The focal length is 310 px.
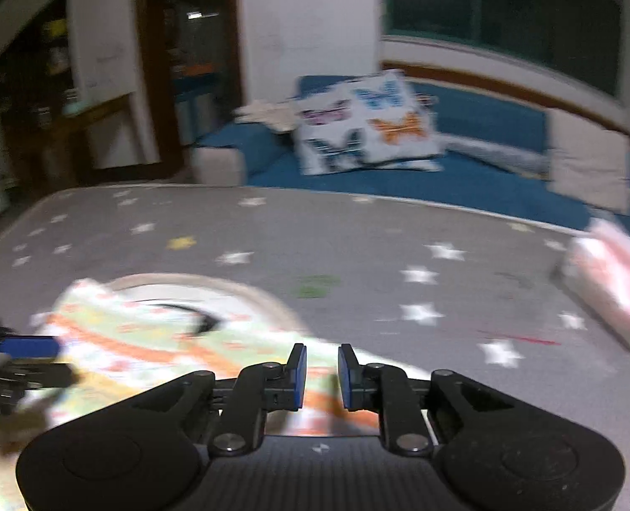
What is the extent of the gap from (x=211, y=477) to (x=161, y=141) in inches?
99.76

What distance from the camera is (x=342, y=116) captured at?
48.59 inches

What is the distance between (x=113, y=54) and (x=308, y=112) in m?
1.80

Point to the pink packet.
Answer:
(614, 282)

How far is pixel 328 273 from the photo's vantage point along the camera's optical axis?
27.0 centimetres

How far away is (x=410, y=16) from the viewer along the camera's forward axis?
167.5 cm

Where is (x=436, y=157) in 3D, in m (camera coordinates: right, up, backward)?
(0.524, 0.436, -1.239)

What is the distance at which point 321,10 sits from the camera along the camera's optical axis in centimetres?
132.1

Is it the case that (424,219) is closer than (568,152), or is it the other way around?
(424,219)

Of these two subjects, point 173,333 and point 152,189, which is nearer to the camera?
point 173,333

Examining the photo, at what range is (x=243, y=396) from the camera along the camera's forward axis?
0.245 ft

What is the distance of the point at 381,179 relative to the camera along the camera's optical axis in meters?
1.17

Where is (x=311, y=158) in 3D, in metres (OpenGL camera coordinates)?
(-0.014, 0.395, -1.229)

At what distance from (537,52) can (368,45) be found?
144.2cm

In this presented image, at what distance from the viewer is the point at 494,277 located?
25.6 centimetres

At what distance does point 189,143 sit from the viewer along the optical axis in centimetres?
271.8

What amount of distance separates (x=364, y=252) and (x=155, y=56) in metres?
2.38

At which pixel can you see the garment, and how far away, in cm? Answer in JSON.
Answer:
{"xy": [160, 341], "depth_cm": 21.3}

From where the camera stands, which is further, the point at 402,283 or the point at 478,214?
the point at 478,214
